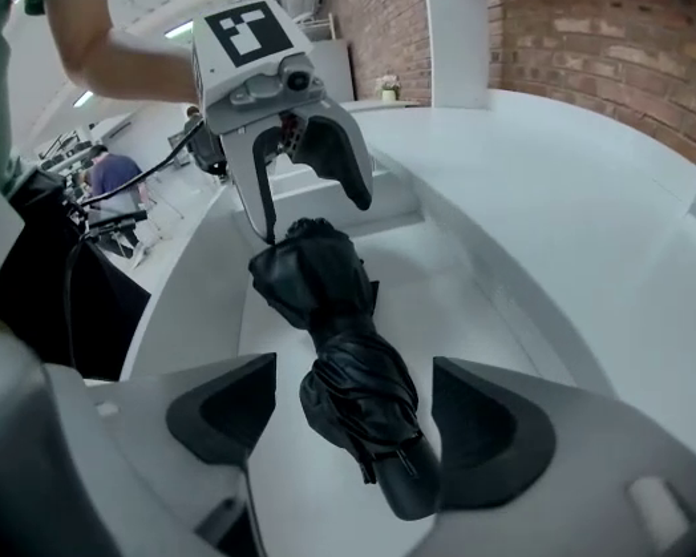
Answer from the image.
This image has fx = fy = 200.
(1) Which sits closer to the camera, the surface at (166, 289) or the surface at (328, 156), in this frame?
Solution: The nearer one is the surface at (166, 289).
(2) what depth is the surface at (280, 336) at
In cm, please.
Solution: Around 21.1 centimetres.
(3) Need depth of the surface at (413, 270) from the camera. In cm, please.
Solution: Approximately 23.4 centimetres.
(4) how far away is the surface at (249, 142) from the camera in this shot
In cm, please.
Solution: Estimated at 12.4 centimetres.
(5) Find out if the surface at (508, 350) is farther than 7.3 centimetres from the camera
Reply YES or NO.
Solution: YES.
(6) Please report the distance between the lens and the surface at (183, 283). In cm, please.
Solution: 15.7 centimetres or so.
